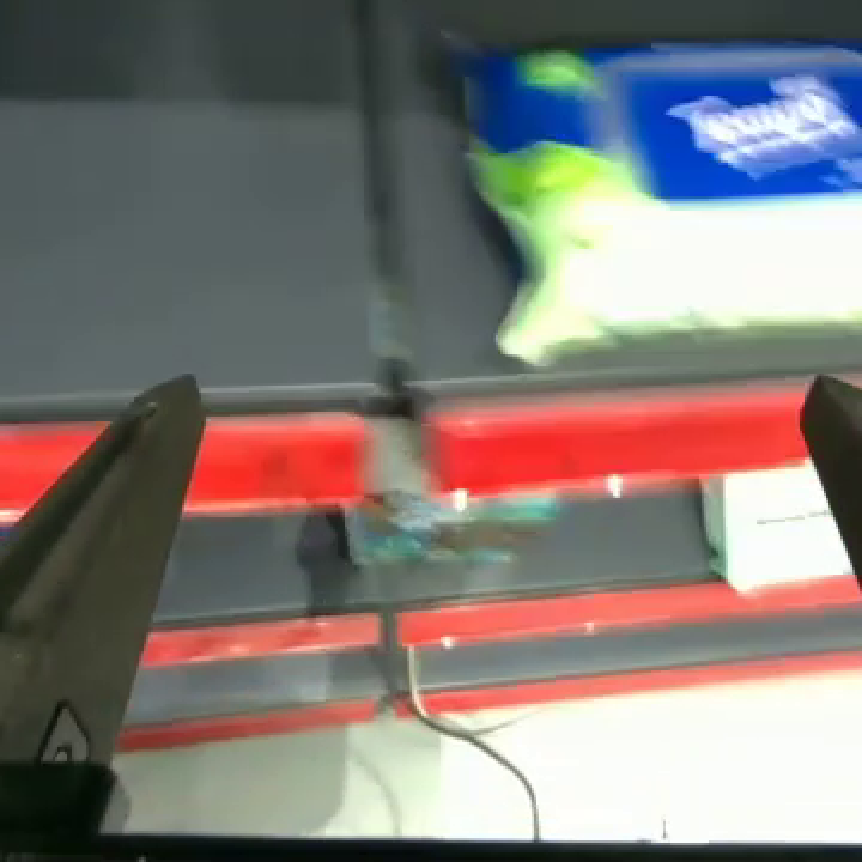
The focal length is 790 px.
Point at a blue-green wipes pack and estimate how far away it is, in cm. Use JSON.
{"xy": [765, 195], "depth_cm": 25.8}
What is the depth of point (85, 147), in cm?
29.9
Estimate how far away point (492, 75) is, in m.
0.29
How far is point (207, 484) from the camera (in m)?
0.27
